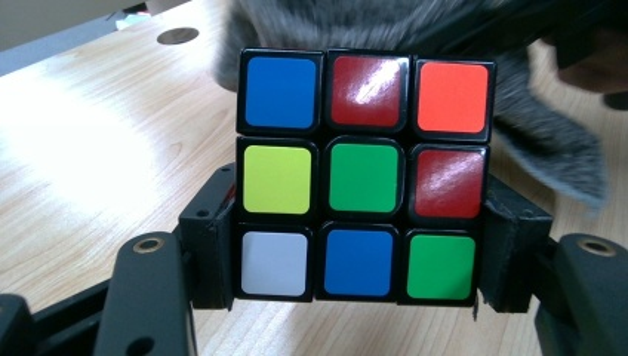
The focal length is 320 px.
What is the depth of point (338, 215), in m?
0.081
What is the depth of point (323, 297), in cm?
8.3
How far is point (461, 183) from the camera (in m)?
0.080
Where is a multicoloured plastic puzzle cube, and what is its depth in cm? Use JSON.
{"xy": [365, 122], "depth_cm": 7.9}
